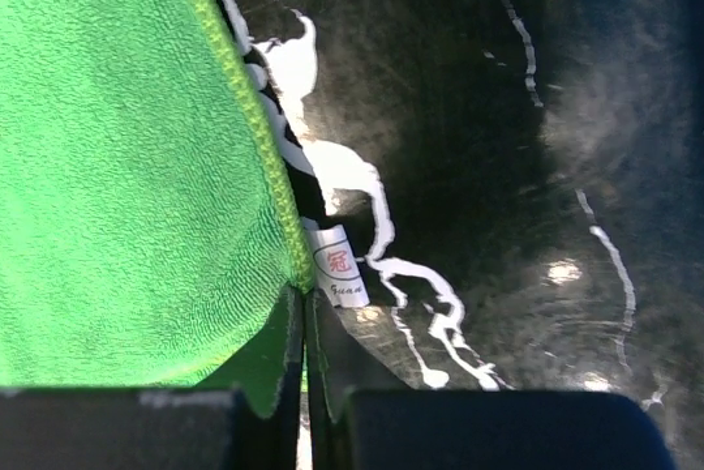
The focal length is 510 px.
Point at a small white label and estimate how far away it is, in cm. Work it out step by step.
Location: (338, 274)
Opposite edges: (317, 273), (354, 261)
Size in pixels = √((354 − 317)² + (273 − 261)²) = 39 px
True size ≈ 1.2 cm
Distance from the camera = focal length × true size / size in pixels = 510 × 1.2 / 39 = 15.7 cm
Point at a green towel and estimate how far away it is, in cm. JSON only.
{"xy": [94, 222], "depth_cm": 15.6}
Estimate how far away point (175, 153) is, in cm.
13.9
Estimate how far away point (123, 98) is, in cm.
13.6
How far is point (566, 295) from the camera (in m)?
0.131
